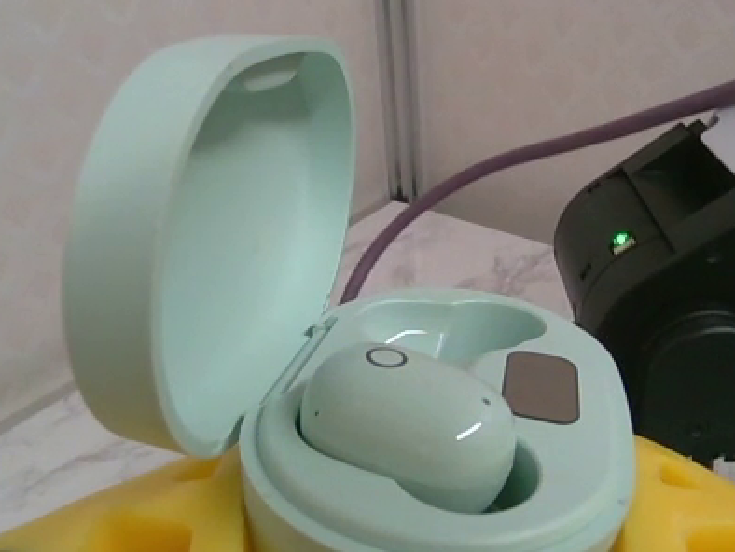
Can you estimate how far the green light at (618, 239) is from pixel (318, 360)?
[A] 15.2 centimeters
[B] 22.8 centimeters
A

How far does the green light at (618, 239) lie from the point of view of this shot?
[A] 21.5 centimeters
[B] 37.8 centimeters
A

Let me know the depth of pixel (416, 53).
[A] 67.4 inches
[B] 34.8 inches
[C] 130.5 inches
B

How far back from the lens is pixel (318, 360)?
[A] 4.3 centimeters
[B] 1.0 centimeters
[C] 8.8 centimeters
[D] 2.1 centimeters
C

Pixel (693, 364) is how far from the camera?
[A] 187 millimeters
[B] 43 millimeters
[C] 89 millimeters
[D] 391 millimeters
A

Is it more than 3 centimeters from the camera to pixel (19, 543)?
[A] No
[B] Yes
B

